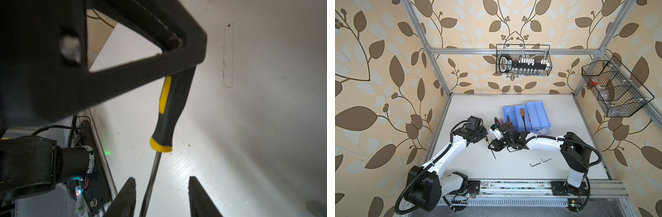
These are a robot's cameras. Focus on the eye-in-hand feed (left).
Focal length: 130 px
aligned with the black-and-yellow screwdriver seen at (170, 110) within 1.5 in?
No.

